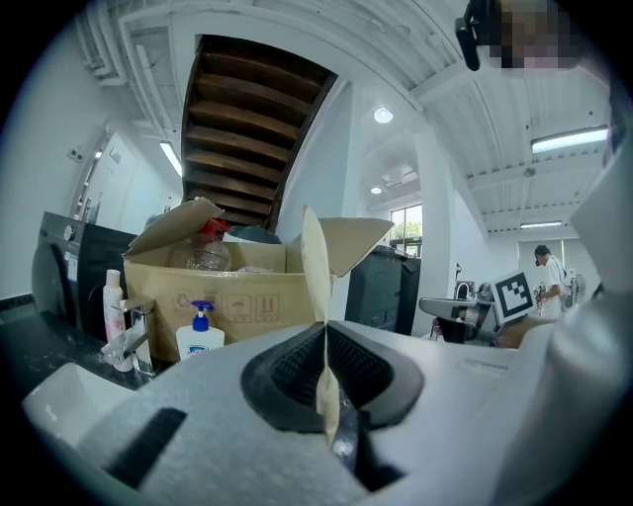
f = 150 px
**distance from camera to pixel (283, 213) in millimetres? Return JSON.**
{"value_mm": 2017}

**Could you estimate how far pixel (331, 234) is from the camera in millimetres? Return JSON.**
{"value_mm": 613}

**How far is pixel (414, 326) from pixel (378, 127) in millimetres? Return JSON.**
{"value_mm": 4991}

